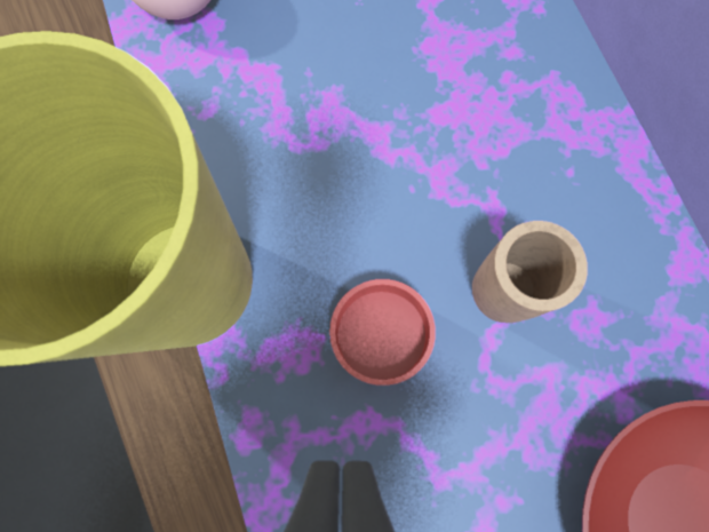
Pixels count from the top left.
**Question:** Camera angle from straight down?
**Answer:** ~12 deg.

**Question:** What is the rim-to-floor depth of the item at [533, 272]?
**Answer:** ~5 cm.

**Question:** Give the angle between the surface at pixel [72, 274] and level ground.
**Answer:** ~84 deg.

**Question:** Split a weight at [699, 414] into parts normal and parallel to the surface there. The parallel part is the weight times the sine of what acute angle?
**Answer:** ~52 deg.

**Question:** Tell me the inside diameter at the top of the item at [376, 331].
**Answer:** ~3 cm.

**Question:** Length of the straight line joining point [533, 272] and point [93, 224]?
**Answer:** ~17 cm.

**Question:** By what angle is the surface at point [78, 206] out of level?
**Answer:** ~84 deg.

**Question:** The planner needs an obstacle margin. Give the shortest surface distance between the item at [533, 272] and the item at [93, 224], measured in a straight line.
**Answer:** ~8 cm.

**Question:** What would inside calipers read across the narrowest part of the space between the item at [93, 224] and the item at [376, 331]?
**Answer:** ~3 cm.

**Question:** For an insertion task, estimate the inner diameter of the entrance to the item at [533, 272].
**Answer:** ~2 cm.

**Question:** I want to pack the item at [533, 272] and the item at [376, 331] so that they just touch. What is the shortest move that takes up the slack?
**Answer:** ~2 cm.

